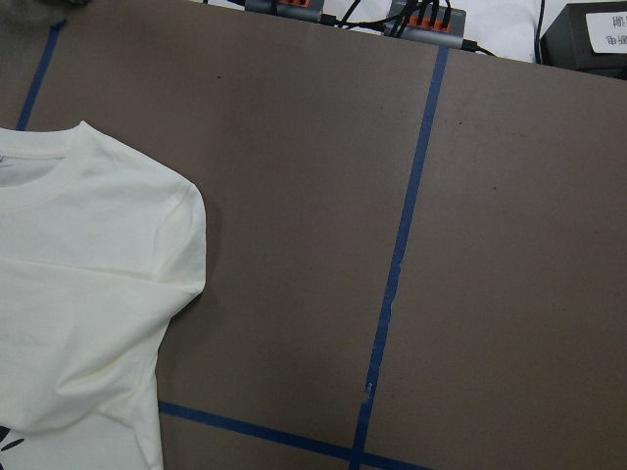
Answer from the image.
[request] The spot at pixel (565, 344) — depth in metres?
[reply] 0.402 m
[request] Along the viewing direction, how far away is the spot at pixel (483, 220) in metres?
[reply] 0.425 m
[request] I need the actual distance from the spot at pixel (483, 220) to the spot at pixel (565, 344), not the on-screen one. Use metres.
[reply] 0.130 m
